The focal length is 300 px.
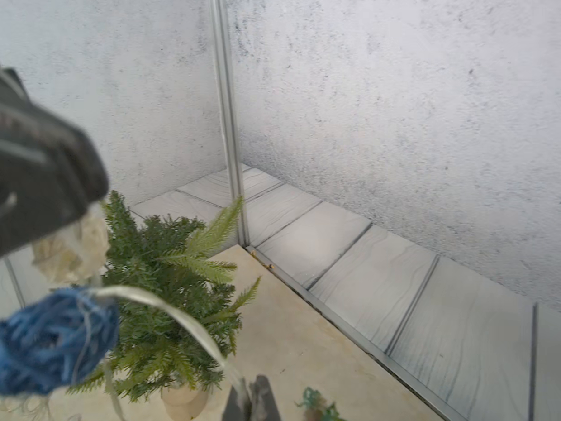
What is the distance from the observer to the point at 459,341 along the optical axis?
0.518 m

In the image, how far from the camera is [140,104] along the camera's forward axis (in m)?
0.642

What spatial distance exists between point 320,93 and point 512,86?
0.308 m

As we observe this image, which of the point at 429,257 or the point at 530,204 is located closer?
the point at 530,204

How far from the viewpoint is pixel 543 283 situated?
41.2 centimetres

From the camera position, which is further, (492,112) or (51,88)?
(51,88)

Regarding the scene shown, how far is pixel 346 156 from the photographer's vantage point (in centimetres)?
60.4

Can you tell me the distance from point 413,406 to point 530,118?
449 millimetres

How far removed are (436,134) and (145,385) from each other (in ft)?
1.665

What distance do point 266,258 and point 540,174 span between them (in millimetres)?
621

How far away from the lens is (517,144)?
0.385 m

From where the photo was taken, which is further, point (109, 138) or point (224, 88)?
point (224, 88)

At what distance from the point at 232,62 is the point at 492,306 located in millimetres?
683

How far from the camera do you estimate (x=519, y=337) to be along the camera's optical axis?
0.449 metres

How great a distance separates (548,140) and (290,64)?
0.444m

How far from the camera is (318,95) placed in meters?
0.606

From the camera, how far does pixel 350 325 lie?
2.262 ft

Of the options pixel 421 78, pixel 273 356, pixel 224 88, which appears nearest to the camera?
pixel 421 78

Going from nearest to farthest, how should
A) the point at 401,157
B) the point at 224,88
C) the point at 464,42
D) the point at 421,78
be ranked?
the point at 464,42 < the point at 421,78 < the point at 401,157 < the point at 224,88

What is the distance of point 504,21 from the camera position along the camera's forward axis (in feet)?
1.170

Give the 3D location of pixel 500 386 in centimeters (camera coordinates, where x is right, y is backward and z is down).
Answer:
(32.0, -48.2, 24.1)

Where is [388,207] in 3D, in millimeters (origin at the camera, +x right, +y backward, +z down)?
(188, -563, -4)

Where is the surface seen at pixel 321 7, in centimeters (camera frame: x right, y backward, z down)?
(6.8, -53.6, -32.7)
